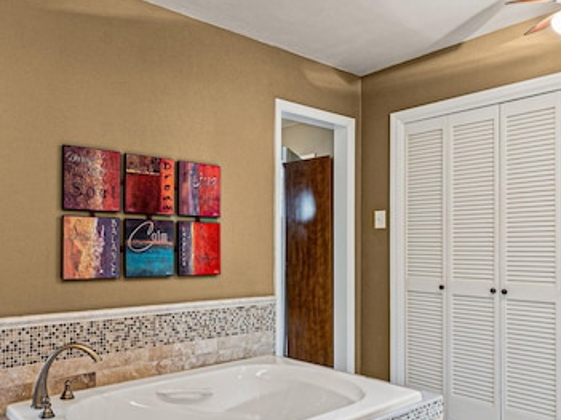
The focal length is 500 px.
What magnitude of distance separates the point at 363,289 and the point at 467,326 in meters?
0.77

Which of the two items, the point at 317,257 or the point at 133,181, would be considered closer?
the point at 133,181

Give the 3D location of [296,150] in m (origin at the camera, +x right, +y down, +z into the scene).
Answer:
(0.11, -0.52, 4.62)

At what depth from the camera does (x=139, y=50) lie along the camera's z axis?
2606mm

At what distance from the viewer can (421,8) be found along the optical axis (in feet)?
9.76

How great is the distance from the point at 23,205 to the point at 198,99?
121cm

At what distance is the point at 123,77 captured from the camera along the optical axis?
2518 millimetres

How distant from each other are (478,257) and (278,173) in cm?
134

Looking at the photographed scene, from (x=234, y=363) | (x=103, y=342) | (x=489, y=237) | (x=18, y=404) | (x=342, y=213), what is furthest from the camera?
(x=342, y=213)

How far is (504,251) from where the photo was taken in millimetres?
3238

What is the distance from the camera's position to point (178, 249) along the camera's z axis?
8.91ft

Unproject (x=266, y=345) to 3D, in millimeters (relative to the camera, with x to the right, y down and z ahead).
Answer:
(-101, 858, 3113)

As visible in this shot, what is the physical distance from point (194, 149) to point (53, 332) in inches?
50.6

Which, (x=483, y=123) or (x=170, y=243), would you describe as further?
(x=483, y=123)

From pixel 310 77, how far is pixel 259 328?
176 centimetres

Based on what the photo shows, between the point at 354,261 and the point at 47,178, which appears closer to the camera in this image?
the point at 47,178

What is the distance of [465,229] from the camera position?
341 centimetres

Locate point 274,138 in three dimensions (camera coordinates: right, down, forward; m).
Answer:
(-0.06, -0.46, 3.30)

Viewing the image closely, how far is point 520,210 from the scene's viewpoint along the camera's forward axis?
3192 millimetres

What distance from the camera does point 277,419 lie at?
2493mm

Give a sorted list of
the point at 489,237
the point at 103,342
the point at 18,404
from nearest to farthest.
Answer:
the point at 18,404 → the point at 103,342 → the point at 489,237

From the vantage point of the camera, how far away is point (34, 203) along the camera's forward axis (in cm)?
213

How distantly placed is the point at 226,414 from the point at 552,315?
1915mm
